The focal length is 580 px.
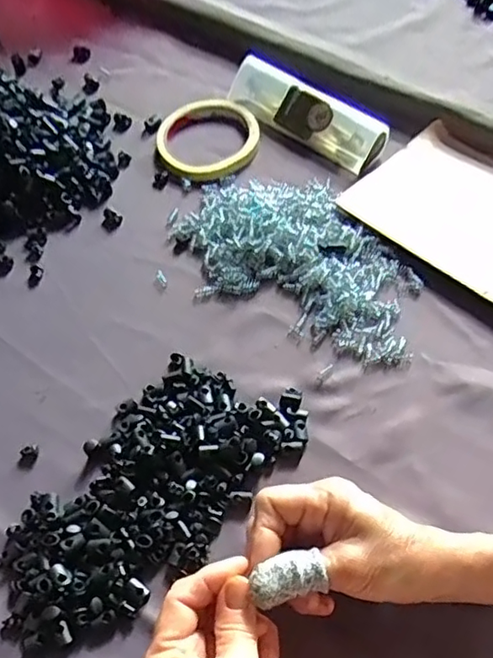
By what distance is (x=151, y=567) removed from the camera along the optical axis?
0.334m

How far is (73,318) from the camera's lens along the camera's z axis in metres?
0.472

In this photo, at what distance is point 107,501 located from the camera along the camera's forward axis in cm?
35.7

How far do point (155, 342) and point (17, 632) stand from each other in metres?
0.225

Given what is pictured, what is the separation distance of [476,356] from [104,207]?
33.1 cm

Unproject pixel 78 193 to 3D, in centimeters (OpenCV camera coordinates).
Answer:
(-14.0, -10.2, 55.3)

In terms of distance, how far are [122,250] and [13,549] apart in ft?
0.863

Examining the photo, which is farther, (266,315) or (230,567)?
(266,315)

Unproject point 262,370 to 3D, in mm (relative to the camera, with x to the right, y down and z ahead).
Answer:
(12, 35, 435)

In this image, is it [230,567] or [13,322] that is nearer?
[230,567]

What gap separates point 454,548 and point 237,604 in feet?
0.393

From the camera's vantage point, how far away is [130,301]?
486 mm

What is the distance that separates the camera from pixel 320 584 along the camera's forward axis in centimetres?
27.4

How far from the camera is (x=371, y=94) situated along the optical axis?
2.055 ft

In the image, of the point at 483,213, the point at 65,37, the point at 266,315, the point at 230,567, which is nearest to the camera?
the point at 230,567

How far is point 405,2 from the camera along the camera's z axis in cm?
71.4

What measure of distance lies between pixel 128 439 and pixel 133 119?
13.84 inches

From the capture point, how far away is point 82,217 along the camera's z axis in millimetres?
545

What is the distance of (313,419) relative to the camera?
1.327ft

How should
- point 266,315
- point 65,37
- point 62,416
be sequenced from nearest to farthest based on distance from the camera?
point 62,416 → point 266,315 → point 65,37

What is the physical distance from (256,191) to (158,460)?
0.263 meters

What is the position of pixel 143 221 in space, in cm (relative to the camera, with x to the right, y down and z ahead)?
(-8.6, -8.0, 54.5)

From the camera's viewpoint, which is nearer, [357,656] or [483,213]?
[357,656]
